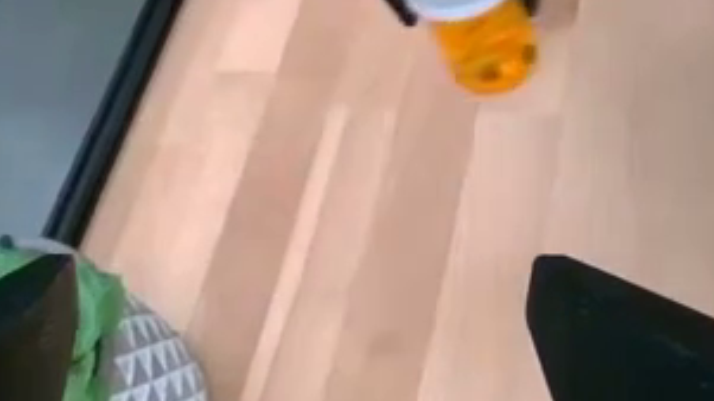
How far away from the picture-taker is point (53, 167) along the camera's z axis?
1701 millimetres

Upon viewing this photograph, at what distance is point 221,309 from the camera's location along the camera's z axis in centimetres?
46.1

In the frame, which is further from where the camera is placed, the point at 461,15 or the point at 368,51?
the point at 368,51

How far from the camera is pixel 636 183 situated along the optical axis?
451 millimetres

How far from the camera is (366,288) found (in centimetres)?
45.1

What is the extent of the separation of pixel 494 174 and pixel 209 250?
0.178 meters

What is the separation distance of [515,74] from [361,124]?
17.9cm

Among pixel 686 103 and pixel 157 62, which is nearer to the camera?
pixel 686 103

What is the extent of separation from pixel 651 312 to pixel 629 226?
1.205 ft

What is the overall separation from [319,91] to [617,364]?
44.6cm

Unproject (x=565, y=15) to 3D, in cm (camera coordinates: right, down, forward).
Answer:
(12.9, -11.8, 51.2)

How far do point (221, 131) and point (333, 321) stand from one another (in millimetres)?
161

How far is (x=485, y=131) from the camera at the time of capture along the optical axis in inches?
19.08

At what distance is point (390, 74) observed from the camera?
0.517 meters

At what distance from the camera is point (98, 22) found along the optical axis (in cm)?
189.5

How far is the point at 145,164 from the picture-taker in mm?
524

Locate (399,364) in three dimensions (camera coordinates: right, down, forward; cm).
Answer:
(2.1, 8.7, 42.8)

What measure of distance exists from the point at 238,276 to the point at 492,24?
23.6cm

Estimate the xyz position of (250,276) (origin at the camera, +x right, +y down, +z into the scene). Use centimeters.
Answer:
(-6.6, 4.6, 46.8)

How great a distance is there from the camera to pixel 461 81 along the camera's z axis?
1.110 feet

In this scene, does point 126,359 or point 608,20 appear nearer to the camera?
point 126,359

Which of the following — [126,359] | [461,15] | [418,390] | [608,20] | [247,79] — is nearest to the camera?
[461,15]

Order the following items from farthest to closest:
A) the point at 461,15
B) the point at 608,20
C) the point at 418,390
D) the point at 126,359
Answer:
the point at 608,20 → the point at 418,390 → the point at 126,359 → the point at 461,15
